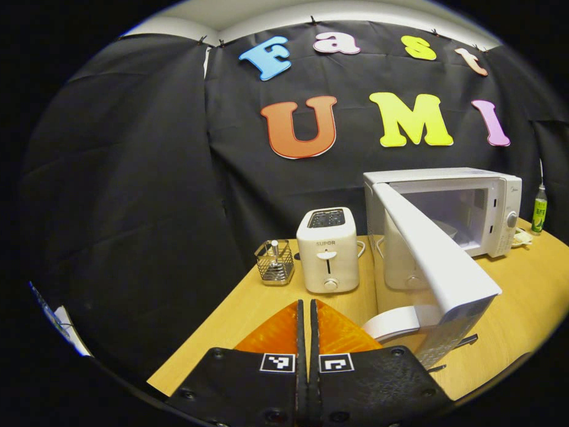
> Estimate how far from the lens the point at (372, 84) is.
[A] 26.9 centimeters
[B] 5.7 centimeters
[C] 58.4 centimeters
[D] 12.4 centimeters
C
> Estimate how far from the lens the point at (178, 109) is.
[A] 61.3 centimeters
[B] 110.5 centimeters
A
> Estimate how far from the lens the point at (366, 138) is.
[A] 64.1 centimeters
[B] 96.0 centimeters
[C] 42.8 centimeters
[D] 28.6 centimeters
A
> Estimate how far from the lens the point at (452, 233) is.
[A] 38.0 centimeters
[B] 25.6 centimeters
A
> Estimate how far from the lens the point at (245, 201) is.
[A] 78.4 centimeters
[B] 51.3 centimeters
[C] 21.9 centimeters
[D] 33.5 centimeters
A
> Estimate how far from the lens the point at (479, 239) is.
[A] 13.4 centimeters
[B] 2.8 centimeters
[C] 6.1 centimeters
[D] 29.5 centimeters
D
